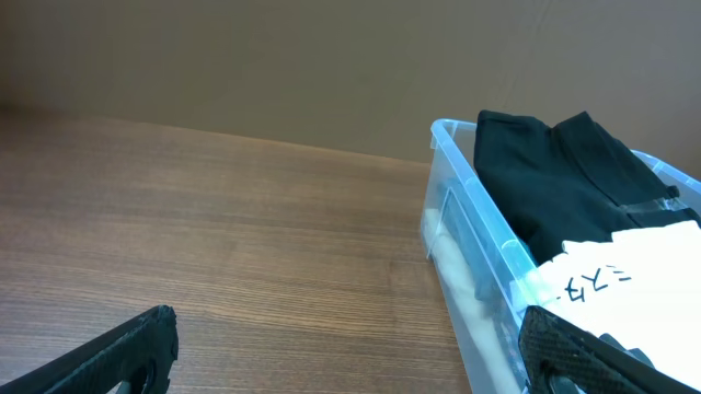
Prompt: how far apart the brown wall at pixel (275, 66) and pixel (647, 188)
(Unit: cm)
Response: 48.3 cm.

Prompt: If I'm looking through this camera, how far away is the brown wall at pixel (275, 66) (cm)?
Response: 53.9 cm.

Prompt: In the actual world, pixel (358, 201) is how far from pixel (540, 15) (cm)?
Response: 37.1 cm.

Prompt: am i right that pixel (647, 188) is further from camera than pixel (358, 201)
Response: No.

